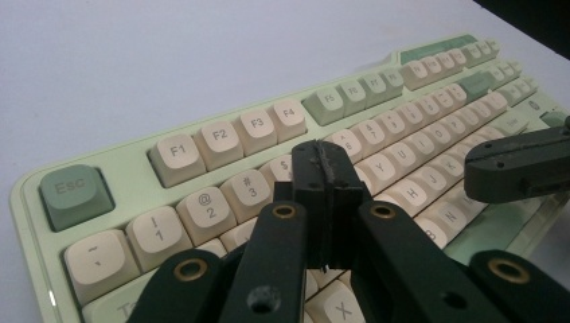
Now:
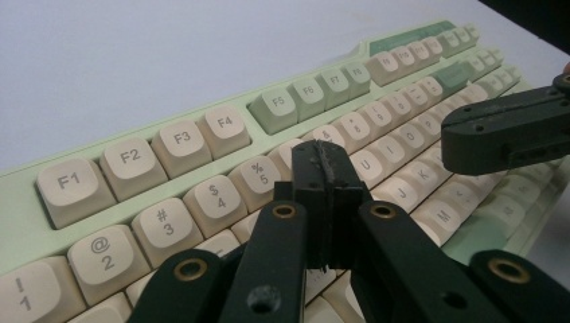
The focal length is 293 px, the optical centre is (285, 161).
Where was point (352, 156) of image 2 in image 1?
[391, 147]
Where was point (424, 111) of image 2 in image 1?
[449, 113]
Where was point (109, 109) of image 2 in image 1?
[178, 101]
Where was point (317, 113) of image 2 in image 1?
[360, 110]
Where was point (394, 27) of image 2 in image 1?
[418, 39]
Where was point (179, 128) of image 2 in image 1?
[254, 115]
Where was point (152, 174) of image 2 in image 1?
[235, 150]
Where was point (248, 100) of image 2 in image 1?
[305, 96]
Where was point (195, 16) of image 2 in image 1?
[243, 25]
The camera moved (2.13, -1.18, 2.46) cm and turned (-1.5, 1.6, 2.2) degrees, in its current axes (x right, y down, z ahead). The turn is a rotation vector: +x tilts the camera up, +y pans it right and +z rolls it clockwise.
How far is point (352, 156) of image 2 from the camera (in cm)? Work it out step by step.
In image 1: (391, 147)
Lens distortion: small
Without the rotation = (391, 147) rotated by (1.5, -1.6, -2.2) degrees = (381, 136)
Disparity in x = 381 - 352 = 29 px
Pixels from centre = 381 - 285 = 96 px
Depth = (focal length * move right - pixels from centre * move ahead) / disparity = (293 * 2.13 - 96 * 2.46) / 29 = (624.09 - 236.16) / 29 = 387.93 / 29 = 13.4 cm
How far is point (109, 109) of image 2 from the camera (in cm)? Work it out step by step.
In image 1: (178, 101)
Lens distortion: small
Without the rotation = (178, 101) rotated by (1.5, -1.6, -2.2) degrees = (166, 97)
Disparity in x = 166 - 109 = 57 px
Pixels from centre = 166 - 285 = -119 px
Depth = (focal length * move right - pixels from centre * move ahead) / disparity = (293 * 2.13 - (-119) * 2.46) / 57 = (624.09 - (-292.74)) / 57 = 916.83 / 57 = 16.1 cm
